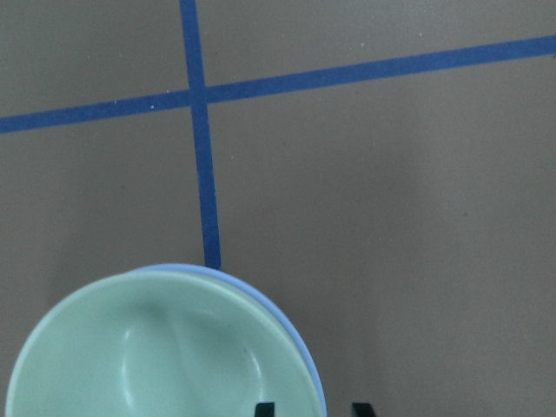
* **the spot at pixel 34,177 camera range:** 9.8 in
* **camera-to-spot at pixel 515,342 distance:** 8.4 in
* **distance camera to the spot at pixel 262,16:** 9.2 in
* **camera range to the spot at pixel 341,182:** 8.9 in
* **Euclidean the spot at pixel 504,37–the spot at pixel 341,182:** 4.7 in
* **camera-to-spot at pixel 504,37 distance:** 8.6 in
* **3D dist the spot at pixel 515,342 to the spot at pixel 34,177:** 11.6 in
